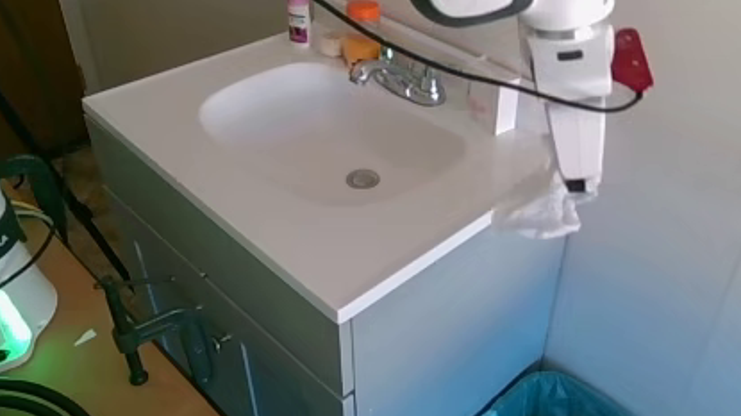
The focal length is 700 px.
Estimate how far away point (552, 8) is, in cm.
59.7
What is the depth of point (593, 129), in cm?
60.3
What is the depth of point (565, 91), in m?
0.592
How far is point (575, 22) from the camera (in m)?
0.599
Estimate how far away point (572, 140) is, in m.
0.610
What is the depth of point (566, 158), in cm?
62.1
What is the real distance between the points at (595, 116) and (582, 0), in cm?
9.8
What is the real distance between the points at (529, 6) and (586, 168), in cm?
15.1
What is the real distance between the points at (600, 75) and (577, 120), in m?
0.043
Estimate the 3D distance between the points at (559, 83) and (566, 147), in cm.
5.9
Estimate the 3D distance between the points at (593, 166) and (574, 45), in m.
0.108
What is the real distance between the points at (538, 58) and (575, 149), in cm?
8.6
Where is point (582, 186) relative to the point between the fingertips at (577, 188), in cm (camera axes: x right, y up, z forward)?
0.3, 0.2, -1.3
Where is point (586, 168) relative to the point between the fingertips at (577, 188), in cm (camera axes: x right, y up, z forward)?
-2.1, 1.9, -14.3
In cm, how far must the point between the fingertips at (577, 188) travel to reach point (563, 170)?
14.6
